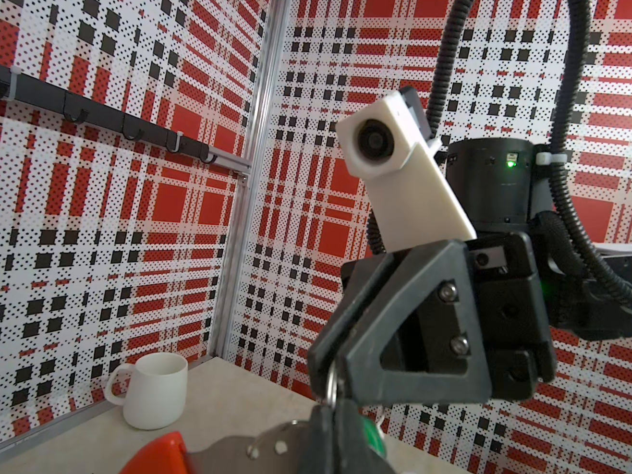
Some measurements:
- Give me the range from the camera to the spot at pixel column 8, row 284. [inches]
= 18
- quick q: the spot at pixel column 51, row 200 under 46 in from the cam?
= Yes
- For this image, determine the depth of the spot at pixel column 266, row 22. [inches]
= 31
